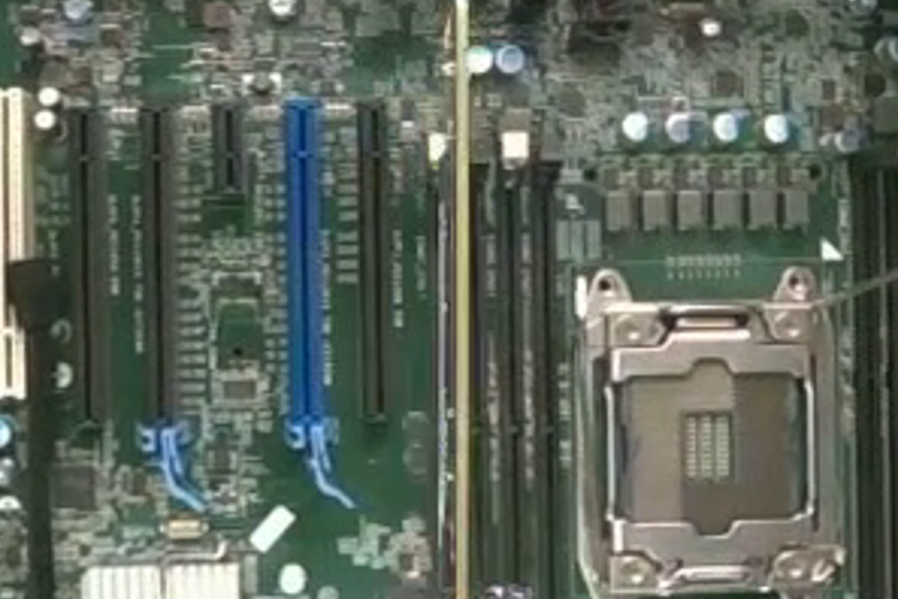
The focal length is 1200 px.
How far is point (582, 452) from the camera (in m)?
0.344
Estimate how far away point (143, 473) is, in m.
0.341
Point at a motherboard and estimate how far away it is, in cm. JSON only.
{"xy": [730, 325], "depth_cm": 34.3}
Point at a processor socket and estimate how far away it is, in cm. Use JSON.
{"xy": [709, 400], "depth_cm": 34.5}
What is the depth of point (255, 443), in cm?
34.3
